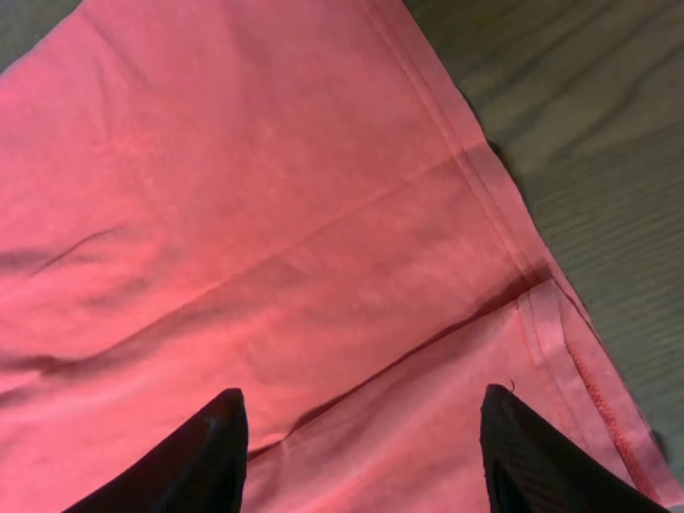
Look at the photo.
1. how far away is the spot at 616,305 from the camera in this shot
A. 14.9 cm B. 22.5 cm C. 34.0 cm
B.
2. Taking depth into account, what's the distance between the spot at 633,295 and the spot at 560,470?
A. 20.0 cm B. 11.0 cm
A.
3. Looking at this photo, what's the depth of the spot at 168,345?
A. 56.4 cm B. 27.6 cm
B.
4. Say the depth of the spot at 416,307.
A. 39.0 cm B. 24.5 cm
B.
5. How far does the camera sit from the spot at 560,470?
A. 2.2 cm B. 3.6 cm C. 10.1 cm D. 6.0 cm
D.
